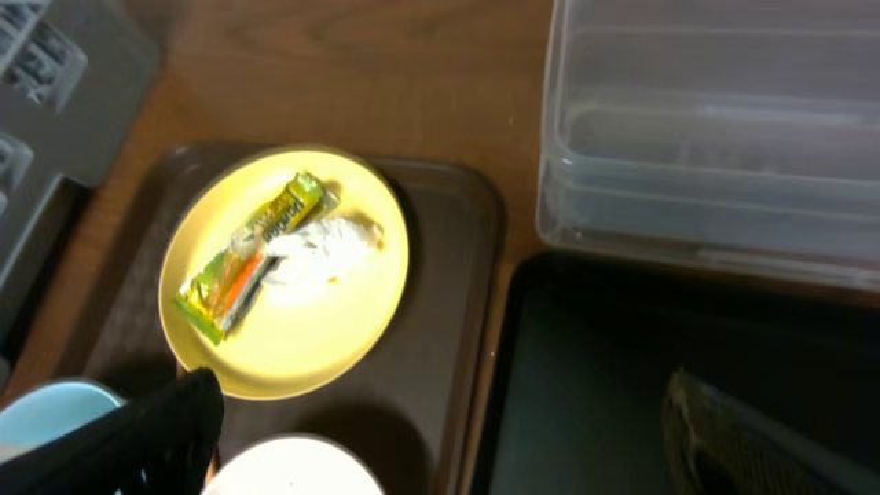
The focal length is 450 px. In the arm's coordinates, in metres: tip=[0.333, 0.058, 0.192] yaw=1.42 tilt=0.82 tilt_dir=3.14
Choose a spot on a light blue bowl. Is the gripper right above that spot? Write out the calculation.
Light blue bowl: pixel (69, 403)
Where the gripper would land: (485, 420)
Error right in the image ≈ -0.262 m
Error up in the image ≈ 0.008 m
Image right, in the arm's axes = (cos(yaw), sin(yaw)) = (cos(1.42), sin(1.42)) = (0.150, 0.989)
Image up, in the arm's axes = (-sin(yaw), cos(yaw)) = (-0.989, 0.150)
Move = error right × image right + error up × image up = -0.262 × (0.150, 0.989) + 0.008 × (-0.989, 0.150) = (-0.047, -0.258) m
New position = tip + move = (0.333, 0.058) + (-0.047, -0.258) = (0.286, -0.200) m
Distance to move = √((-0.047)² + (-0.258)²) = 0.262 m
Lined up (within 0.02 m)? 0.262 ≥ 0.02, so no
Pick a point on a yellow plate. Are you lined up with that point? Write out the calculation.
Yellow plate: pixel (297, 343)
Where the gripper would land: (485, 420)
Error right in the image ≈ -0.128 m
Error up in the image ≈ 0.049 m
Image right, in the arm's axes = (cos(yaw), sin(yaw)) = (cos(1.42), sin(1.42)) = (0.150, 0.989)
Image up, in the arm's axes = (-sin(yaw), cos(yaw)) = (-0.989, 0.150)
Move = error right × image right + error up × image up = -0.128 × (0.150, 0.989) + 0.049 × (-0.989, 0.150) = (-0.068, -0.119) m
New position = tip + move = (0.333, 0.058) + (-0.068, -0.119) = (0.265, -0.061) m
Distance to move = √((-0.068)² + (-0.119)²) = 0.137 m
Lined up (within 0.02 m)? 0.137 ≥ 0.02, so no
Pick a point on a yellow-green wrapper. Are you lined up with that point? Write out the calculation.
Yellow-green wrapper: pixel (215, 297)
Where the gripper would land: (485, 420)
Error right in the image ≈ -0.186 m
Error up in the image ≈ 0.079 m
Image right, in the arm's axes = (cos(yaw), sin(yaw)) = (cos(1.42), sin(1.42)) = (0.150, 0.989)
Image up, in the arm's axes = (-sin(yaw), cos(yaw)) = (-0.989, 0.150)
Move = error right × image right + error up × image up = -0.186 × (0.150, 0.989) + 0.079 × (-0.989, 0.150) = (-0.106, -0.172) m
New position = tip + move = (0.333, 0.058) + (-0.106, -0.172) = (0.227, -0.114) m
Distance to move = √((-0.106)² + (-0.172)²) = 0.202 m
Lined up (within 0.02 m)? 0.202 ≥ 0.02, so no
